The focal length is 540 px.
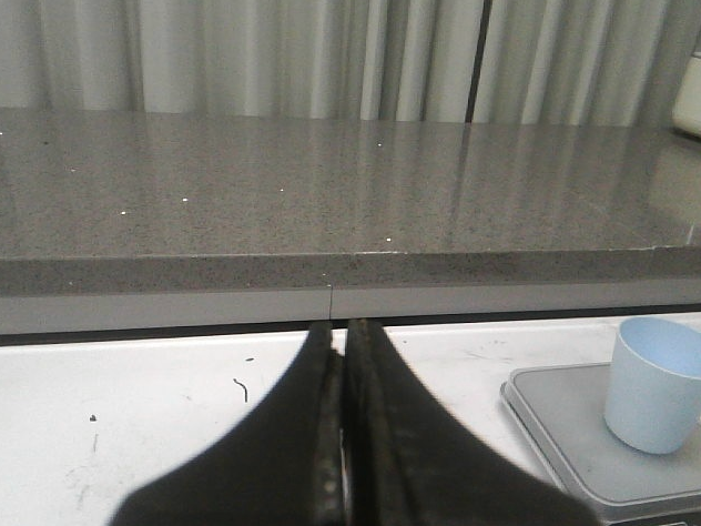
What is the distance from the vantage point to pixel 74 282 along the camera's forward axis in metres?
0.53

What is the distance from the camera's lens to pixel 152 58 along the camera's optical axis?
105.5 centimetres

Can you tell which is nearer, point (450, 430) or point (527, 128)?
point (450, 430)

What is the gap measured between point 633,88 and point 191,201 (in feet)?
3.54

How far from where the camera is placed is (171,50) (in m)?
1.05

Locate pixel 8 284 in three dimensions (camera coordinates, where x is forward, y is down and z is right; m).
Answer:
(0.524, 0.020, -0.326)

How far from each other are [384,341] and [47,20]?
117.9 cm

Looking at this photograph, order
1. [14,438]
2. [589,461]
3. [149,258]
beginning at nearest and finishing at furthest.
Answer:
[589,461] → [14,438] → [149,258]

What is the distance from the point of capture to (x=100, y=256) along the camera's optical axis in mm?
527

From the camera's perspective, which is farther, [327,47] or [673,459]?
[327,47]

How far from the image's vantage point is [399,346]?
58.9 cm

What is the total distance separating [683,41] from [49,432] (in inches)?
55.82

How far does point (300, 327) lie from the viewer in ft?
2.00

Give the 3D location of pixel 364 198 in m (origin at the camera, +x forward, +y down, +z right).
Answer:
(0.725, -0.087, 0.019)

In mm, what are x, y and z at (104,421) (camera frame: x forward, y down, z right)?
(468, 132, -207)

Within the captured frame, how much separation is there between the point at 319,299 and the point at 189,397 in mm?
168

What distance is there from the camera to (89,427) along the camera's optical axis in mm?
459

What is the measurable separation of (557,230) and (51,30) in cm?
98.6

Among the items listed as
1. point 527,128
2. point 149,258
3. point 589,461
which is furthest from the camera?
point 527,128

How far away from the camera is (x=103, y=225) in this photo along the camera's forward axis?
592mm

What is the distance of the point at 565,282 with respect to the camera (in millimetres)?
635

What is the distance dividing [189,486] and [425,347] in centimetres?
54.2

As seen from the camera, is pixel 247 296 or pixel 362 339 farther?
pixel 247 296
